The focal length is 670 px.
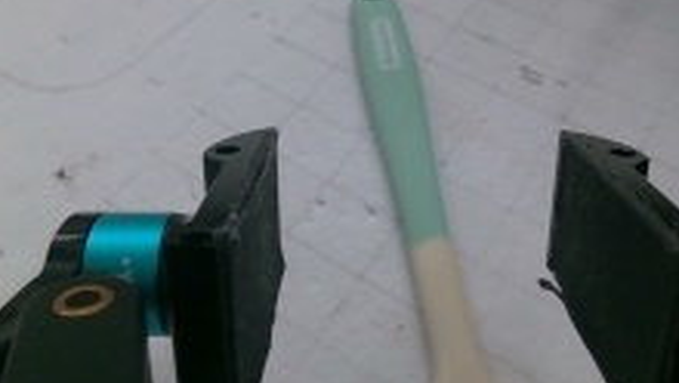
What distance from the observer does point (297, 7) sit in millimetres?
232

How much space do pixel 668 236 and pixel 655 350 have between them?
0.013 meters

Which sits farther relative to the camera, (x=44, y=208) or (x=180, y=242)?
(x=44, y=208)

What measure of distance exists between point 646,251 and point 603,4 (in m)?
0.182

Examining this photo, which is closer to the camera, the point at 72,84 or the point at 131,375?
the point at 131,375

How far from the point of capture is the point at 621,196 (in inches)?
3.27

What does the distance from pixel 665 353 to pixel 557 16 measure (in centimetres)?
17.8

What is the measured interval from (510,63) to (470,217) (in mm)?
63

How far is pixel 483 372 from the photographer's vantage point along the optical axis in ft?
0.519

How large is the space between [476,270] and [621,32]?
0.109m

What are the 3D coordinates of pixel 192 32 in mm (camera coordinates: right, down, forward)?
(-50, -54, 226)

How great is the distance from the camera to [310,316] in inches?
6.57

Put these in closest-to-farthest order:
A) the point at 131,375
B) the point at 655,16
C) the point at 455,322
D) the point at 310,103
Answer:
the point at 131,375 → the point at 455,322 → the point at 310,103 → the point at 655,16

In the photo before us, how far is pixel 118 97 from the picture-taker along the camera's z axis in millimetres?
209

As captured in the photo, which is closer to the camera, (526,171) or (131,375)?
(131,375)

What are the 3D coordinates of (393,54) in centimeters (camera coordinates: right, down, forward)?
(1.7, -4.4, 21.3)

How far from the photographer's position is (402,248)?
17.7 centimetres

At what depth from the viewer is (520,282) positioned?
6.73 inches

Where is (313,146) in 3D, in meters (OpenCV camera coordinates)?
(-0.008, -0.013, 0.197)

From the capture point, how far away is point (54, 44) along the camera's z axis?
8.81 inches

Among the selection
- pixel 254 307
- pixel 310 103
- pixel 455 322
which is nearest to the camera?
pixel 254 307

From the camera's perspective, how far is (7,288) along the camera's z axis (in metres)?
0.172

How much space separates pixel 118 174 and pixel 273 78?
0.056 meters
